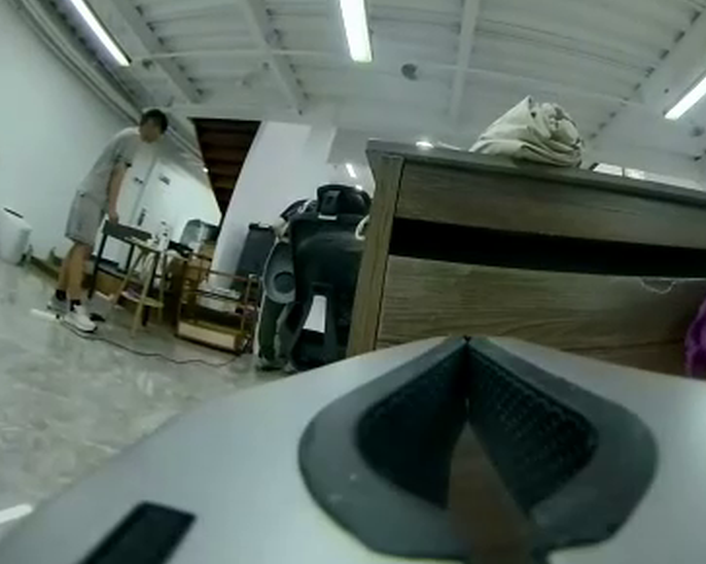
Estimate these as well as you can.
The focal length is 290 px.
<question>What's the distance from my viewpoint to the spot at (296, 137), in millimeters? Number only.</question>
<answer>3515</answer>
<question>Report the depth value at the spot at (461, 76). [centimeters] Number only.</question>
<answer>207.1</answer>
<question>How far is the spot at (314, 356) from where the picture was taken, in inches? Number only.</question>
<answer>56.6</answer>
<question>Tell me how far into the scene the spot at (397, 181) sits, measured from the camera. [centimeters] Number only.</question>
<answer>22.7</answer>
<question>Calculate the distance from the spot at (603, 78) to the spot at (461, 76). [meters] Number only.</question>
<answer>1.461</answer>
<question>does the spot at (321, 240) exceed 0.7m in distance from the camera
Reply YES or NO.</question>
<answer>YES</answer>
